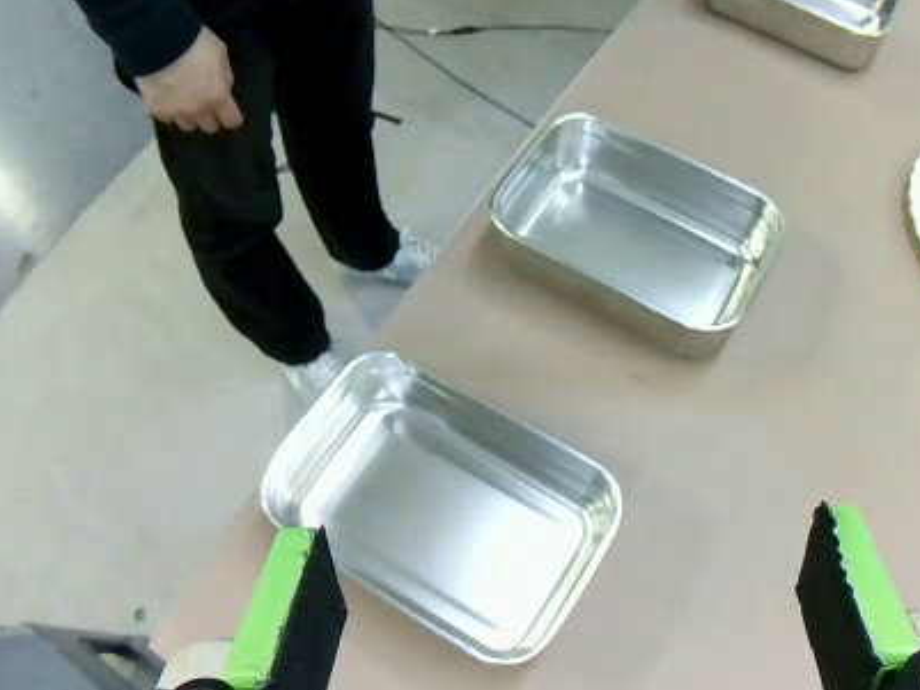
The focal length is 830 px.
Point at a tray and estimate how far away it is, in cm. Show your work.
Pixel: (466, 516)
Opposite edges: (383, 598), (495, 412)
Span in pixels = √((495 - 383)² + (598 - 412)²) = 217 px
True span ≈ 13.0 cm
Depth = focal length × true span / span in pixels = 830 × 13.0 / 217 = 49.7 cm
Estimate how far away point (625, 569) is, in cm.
48.7
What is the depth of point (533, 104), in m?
1.892
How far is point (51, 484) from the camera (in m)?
1.425
